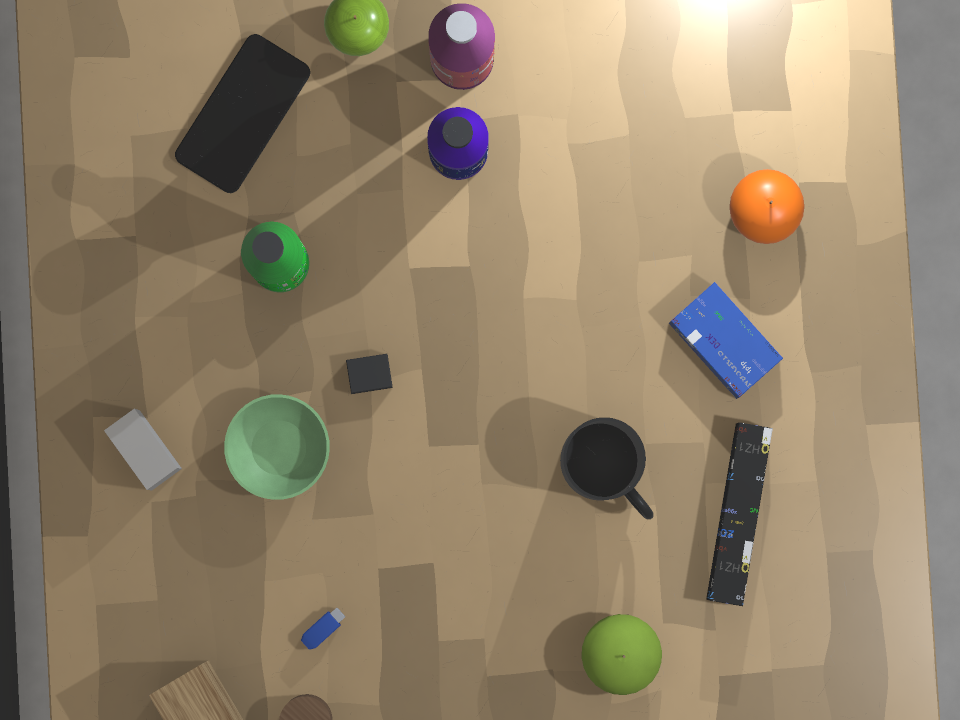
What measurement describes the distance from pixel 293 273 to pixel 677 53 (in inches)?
18.70

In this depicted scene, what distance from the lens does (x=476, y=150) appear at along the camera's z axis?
9.186 ft

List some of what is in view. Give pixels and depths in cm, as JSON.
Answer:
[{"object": "phone", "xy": [242, 113], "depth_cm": 290.4}, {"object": "bottle", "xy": [275, 256], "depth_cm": 272.6}]

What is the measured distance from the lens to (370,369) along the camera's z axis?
2878 mm

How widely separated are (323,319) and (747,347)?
0.438 meters

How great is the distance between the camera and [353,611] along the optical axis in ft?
9.459

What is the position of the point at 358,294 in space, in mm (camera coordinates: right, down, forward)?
(-126, -68, 2902)

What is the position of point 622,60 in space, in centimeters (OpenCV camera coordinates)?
(14.8, -31.2, 291.6)

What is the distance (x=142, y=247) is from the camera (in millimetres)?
2904

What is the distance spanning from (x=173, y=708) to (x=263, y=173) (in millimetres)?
560

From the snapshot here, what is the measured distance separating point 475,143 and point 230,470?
0.418 meters

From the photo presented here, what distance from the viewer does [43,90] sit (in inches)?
114.68

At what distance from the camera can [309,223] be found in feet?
9.533

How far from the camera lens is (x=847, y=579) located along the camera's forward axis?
2886mm

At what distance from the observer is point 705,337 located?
2865 mm
